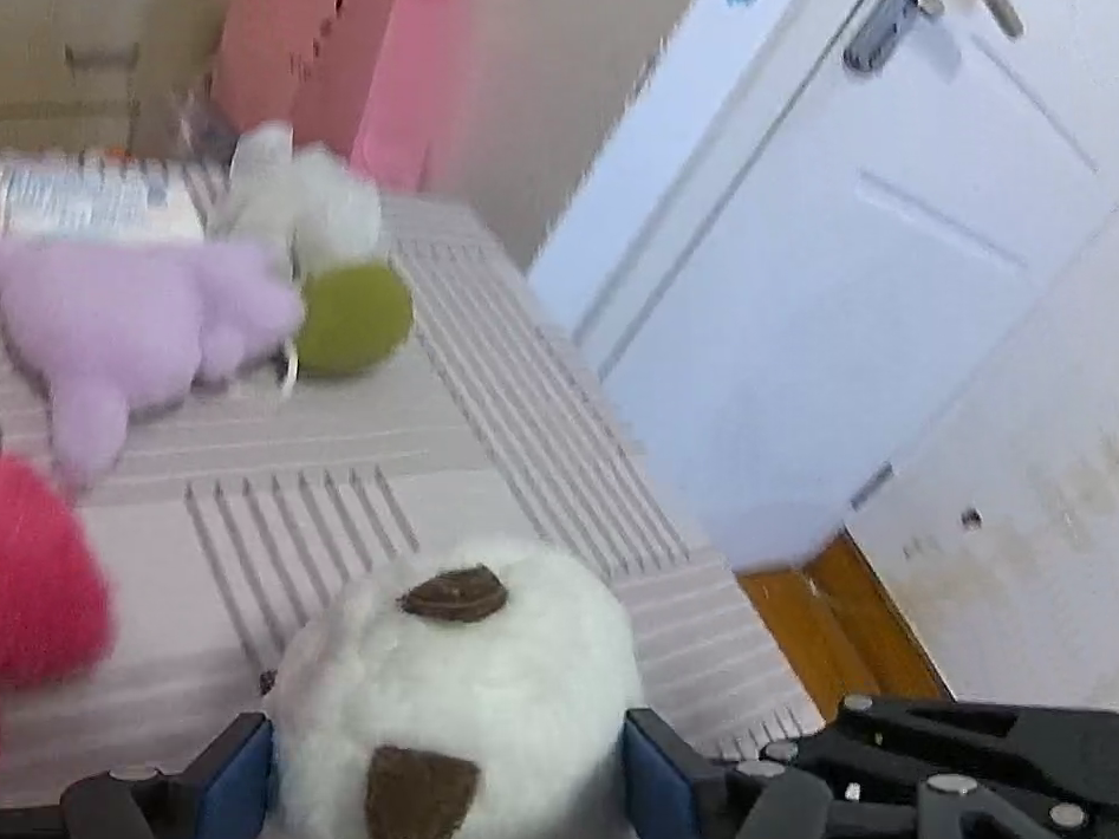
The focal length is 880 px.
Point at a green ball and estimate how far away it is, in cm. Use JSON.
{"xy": [356, 318], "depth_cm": 31.7}
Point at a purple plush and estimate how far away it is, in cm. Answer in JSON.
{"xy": [129, 324], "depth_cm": 25.9}
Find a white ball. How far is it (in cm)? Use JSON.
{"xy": [466, 720], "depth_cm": 13.4}
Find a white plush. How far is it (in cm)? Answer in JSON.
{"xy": [312, 200], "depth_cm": 33.1}
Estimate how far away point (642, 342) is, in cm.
80.9
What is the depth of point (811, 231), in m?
0.76
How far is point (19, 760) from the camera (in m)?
0.19
